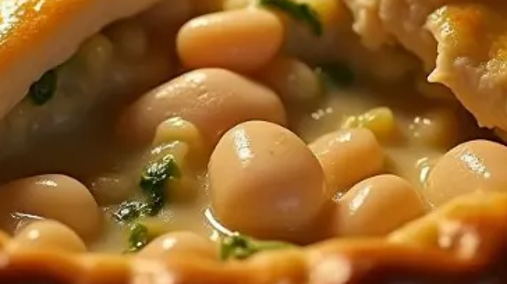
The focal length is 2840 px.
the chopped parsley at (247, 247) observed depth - 53 centimetres
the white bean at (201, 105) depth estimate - 56 centimetres
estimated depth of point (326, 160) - 56 centimetres
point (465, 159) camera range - 55 centimetres
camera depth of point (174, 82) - 57 centimetres
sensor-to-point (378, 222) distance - 54 centimetres
